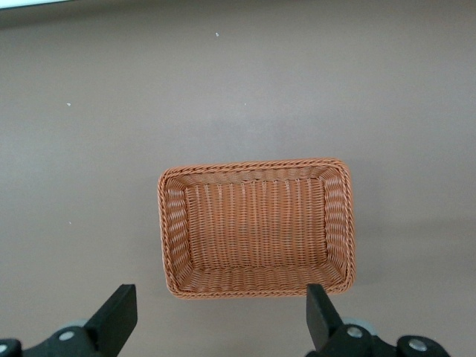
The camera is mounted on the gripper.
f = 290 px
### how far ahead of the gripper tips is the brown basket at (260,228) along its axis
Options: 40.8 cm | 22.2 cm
40.8 cm

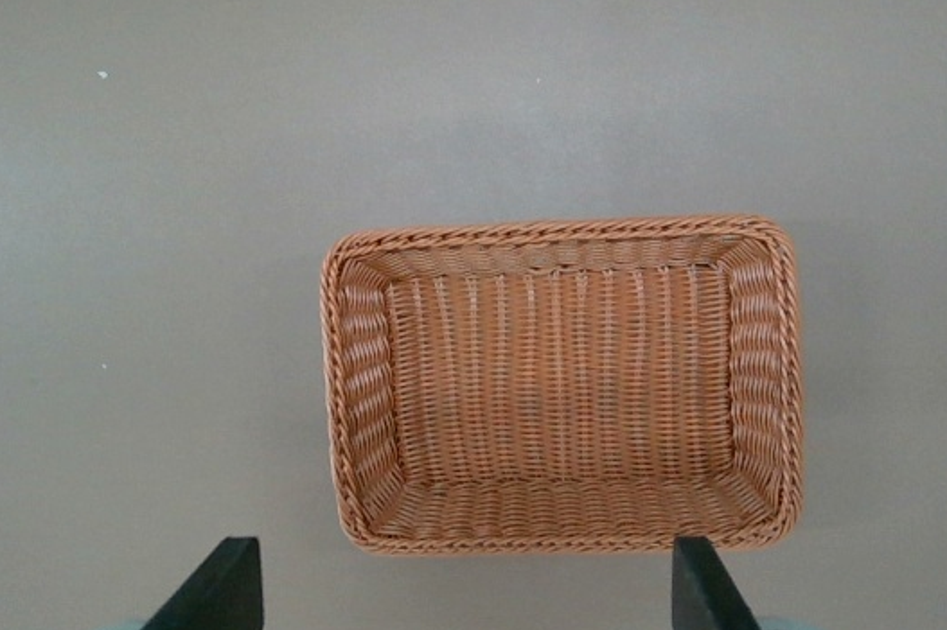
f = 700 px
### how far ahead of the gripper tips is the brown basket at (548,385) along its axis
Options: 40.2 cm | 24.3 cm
40.2 cm

